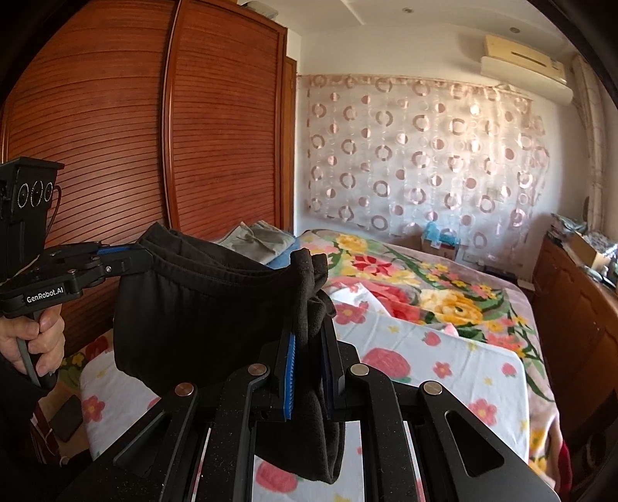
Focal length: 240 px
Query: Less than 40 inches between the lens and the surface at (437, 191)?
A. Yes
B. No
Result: B
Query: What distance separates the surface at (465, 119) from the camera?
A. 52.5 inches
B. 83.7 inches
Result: A
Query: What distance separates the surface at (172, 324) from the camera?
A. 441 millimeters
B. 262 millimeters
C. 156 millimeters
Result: C
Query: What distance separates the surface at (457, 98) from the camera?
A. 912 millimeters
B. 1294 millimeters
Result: B
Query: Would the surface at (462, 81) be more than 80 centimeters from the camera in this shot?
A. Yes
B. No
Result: A
